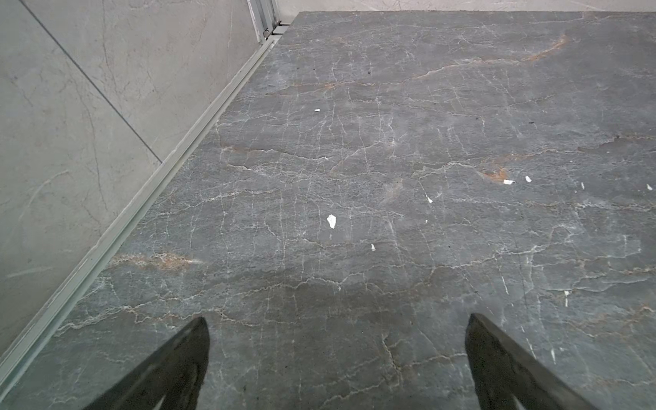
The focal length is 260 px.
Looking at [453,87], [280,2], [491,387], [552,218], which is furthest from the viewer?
[280,2]

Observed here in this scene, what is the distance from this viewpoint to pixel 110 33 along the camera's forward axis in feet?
0.776

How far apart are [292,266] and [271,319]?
3.1 centimetres

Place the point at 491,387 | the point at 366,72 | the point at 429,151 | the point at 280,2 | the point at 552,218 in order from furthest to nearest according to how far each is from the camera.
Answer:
the point at 280,2, the point at 366,72, the point at 429,151, the point at 552,218, the point at 491,387

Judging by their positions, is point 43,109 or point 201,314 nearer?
point 201,314

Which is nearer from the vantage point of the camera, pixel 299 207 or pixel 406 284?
pixel 406 284

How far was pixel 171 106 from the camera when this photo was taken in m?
0.308

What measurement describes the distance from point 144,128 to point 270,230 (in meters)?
0.210

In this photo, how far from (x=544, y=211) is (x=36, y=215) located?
1.244ft

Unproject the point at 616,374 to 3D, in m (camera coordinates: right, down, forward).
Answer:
(0.133, 0.073, 0.118)

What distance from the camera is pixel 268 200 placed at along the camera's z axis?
19.9cm

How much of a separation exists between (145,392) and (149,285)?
13.0 centimetres

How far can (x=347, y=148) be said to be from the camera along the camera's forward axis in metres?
0.217

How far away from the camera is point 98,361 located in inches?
6.16

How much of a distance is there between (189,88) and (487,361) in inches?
14.91

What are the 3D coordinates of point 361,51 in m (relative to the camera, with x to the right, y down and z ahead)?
(0.040, -0.172, 0.298)

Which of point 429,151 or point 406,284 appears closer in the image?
point 406,284

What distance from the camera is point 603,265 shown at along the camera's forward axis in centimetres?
14.2

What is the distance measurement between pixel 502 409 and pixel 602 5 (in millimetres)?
455

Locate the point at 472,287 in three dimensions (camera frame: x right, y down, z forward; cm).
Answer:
(8.3, 4.3, 14.6)

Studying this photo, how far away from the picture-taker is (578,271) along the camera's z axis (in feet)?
0.467

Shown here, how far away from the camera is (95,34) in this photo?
225 millimetres

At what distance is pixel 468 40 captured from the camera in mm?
280
